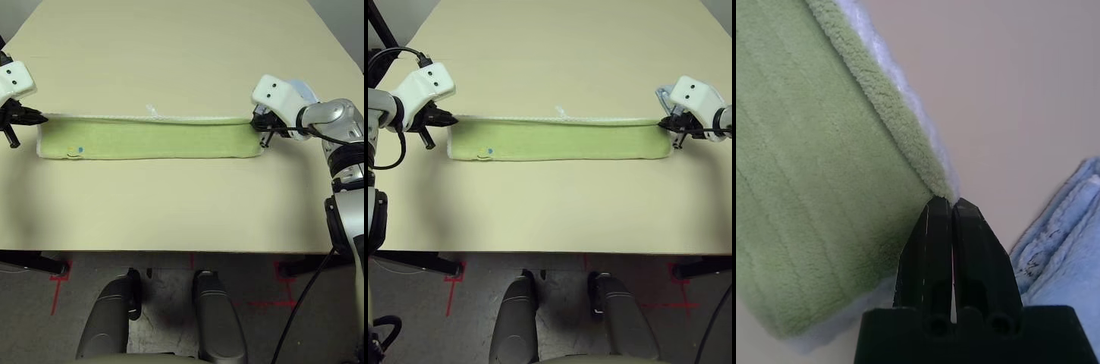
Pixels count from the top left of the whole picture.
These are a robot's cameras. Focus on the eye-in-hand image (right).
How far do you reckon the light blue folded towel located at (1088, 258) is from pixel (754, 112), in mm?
roughly 178 millimeters
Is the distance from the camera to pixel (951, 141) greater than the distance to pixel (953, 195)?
yes
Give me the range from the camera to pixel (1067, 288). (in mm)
roughly 148 millimeters
